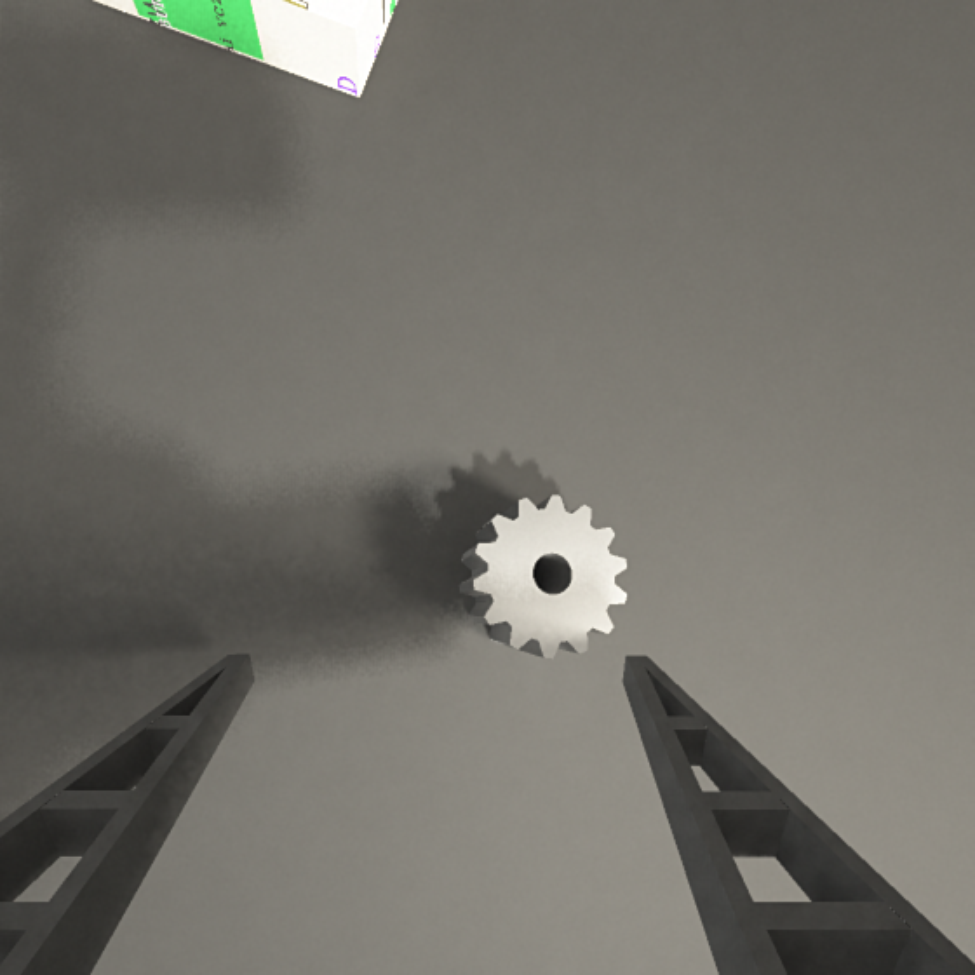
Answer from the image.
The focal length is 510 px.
**The gear at [563, 571], left or right of the fingertips, and how much? Answer in inches. No need to be exact.**
Right: 1 inch

**left shift needed to align gripper with point [528, 119]? Write 1 for yes and 0 for no.**
0

**Tell me which way, left or right, the TCP should go for point [509, 740].**
Right

**How far forward of the tool tip is point [528, 119], along the tool axis? Answer in inches. No need to be exact.**
About 5 inches

**What left-right and up-down translation of the end effector aligns it with point [481, 180], leaving depth alone? Answer in inches. No need to be exact.**
Right: 0 inches / up: 4 inches

**How far is point [481, 180] beyond where the jaws currently end, along the gripper axis? Answer in inches. No need to be exact.**
About 4 inches

